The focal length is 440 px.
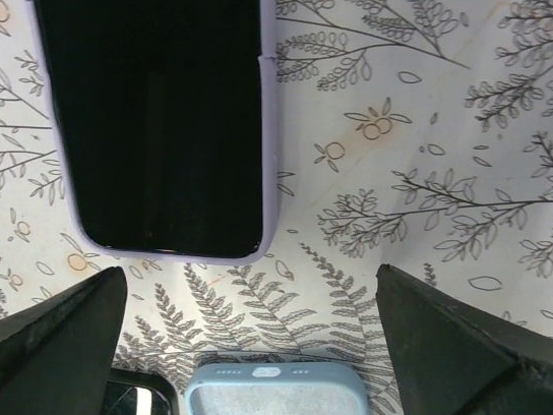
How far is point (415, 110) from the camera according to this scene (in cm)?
13.6

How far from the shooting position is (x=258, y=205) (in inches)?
5.61

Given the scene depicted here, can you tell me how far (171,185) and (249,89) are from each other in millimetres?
41

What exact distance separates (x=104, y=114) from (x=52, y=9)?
3.3 centimetres

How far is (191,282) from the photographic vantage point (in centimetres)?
17.3

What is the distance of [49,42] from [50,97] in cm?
1.7

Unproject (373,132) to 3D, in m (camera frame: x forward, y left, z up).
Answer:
(0.140, -0.030, 0.023)

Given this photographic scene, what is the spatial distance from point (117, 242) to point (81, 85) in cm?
5.5

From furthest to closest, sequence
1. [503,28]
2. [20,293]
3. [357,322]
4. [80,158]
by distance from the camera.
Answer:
[20,293], [357,322], [80,158], [503,28]

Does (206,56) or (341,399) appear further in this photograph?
(341,399)

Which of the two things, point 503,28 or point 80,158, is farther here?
point 80,158

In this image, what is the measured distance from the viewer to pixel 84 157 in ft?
0.479

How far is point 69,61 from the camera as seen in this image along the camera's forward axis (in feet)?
0.443

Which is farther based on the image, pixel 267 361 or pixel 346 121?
pixel 267 361

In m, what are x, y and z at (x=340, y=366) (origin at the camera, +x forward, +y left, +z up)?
(0.171, -0.025, -0.062)

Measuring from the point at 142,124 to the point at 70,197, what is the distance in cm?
4.1

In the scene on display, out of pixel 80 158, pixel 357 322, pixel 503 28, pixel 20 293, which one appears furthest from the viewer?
pixel 20 293

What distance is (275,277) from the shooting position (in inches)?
6.51

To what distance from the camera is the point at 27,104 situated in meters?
0.157

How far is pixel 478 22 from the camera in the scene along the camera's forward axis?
0.125 metres

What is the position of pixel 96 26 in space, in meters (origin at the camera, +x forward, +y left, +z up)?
(0.130, 0.054, 0.054)

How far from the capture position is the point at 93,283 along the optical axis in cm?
12.2

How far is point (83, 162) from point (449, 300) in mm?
121
